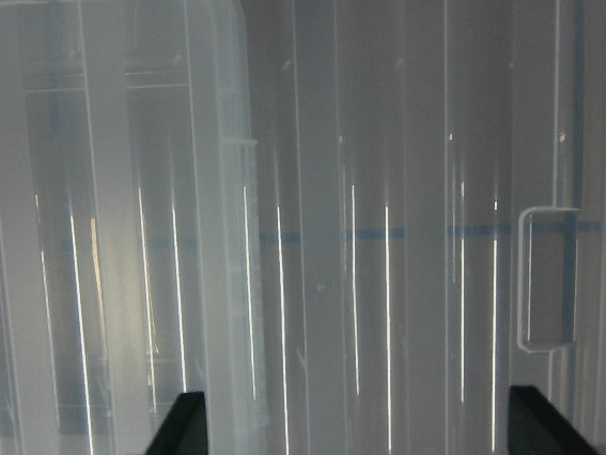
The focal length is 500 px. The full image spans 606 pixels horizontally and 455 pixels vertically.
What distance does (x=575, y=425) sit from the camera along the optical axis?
48.8cm

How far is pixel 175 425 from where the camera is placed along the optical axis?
12.7 cm

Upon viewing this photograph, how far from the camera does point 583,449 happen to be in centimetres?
11.0

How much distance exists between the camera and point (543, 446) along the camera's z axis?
0.399 ft

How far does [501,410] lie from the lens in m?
0.488
